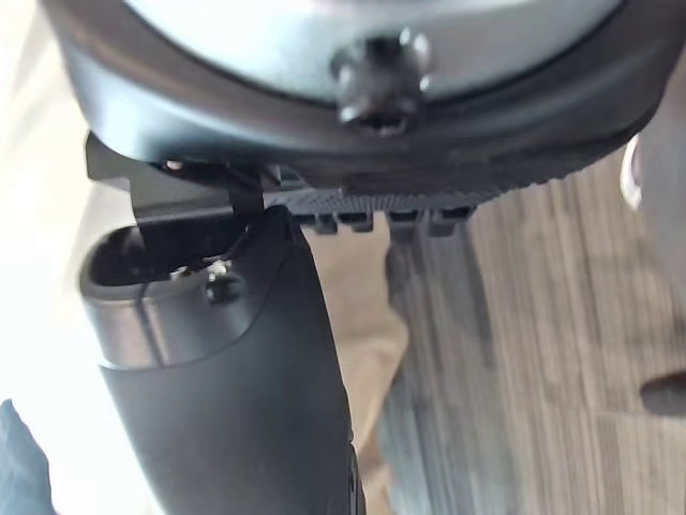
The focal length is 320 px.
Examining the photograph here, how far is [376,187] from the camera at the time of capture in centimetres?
6.9

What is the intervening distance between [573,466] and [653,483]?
0.14 m

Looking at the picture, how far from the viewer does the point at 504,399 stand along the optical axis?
2.471ft

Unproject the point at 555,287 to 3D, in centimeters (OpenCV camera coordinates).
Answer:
(38.8, 4.7, 61.3)

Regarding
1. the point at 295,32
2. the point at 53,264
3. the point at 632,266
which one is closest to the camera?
the point at 295,32

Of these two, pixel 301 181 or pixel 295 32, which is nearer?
pixel 295 32

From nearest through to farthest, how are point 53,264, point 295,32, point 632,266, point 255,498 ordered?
1. point 295,32
2. point 255,498
3. point 53,264
4. point 632,266

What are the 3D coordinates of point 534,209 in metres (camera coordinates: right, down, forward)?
(0.337, -0.096, 0.594)

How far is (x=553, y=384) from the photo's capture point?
672mm

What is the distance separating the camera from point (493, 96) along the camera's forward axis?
0.05 m

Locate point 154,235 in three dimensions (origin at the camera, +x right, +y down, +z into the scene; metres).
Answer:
(-0.037, -0.005, 0.061)

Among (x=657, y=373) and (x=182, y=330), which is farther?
(x=657, y=373)

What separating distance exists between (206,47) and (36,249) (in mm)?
307

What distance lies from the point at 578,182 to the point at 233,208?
2.099 ft

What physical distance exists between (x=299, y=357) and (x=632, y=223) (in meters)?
0.65

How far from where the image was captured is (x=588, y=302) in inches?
23.09

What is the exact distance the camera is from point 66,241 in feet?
0.81

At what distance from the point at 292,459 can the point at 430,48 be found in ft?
0.25

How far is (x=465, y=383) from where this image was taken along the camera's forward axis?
80.6 cm

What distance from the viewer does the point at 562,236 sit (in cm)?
58.1

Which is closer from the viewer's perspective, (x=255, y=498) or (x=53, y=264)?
(x=255, y=498)

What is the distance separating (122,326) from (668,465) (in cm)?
90.2

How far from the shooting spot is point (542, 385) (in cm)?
68.7
